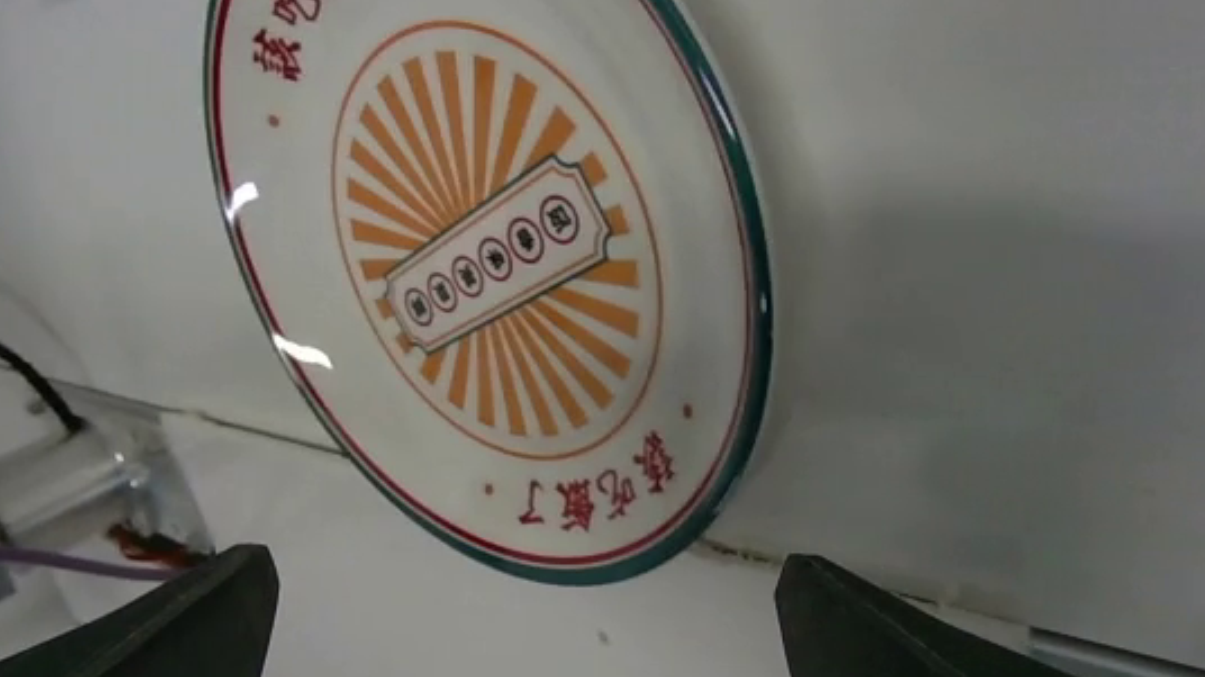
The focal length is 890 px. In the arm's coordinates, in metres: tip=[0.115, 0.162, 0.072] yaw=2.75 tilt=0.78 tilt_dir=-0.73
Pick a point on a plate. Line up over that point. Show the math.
Plate: at (488, 194)
Going straight down, the gripper lands at: (753, 387)
Offset right in the image ≈ -0.086 m
Offset up in the image ≈ 0.021 m
Image right, in the arm's axes = (cos(yaw), sin(yaw)) = (cos(2.75), sin(2.75)) = (-0.924, 0.382)
Image up, in the arm's axes = (-sin(yaw), cos(yaw)) = (-0.382, -0.924)
Move = offset right × image right + offset up × image up = -0.086 × (-0.924, 0.382) + 0.021 × (-0.382, -0.924) = (0.071, -0.052) m
Goal = tip + move = (0.115, 0.162) + (0.071, -0.052) = (0.186, 0.110) m
Distance to move = √(0.071² + (-0.052)²) = 0.088 m
Lined up already (within 0.02 m)? 0.088 ≥ 0.02, so no
